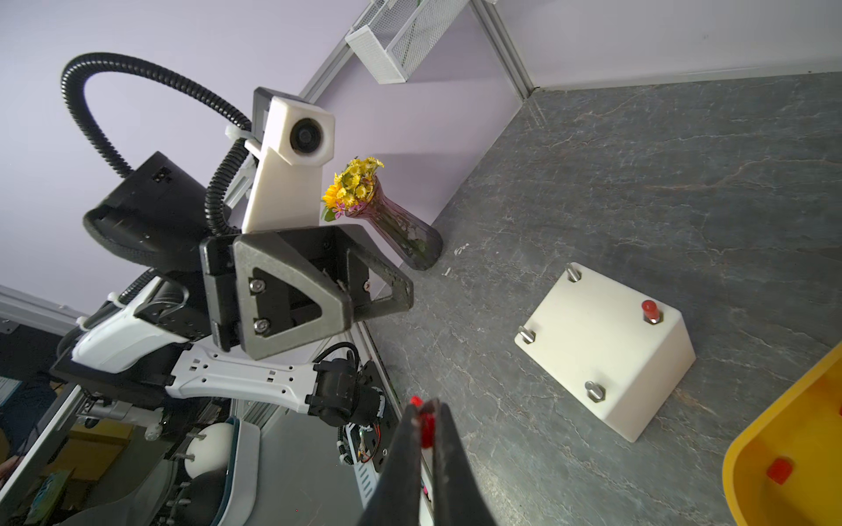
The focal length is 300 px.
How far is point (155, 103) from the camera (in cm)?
50.9
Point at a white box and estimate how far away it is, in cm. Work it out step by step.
Pixel: (597, 342)
Edges: (571, 393), (646, 296)
Size in pixels = √((646 - 571)² + (393 - 296)²) = 123 px
True size ≈ 10.7 cm
Depth = focal length · true size / size in pixels = 300 · 10.7 / 123 = 26.1 cm
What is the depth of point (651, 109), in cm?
49.7
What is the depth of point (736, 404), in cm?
27.5
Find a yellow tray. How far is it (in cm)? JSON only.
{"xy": [761, 501], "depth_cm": 23.4}
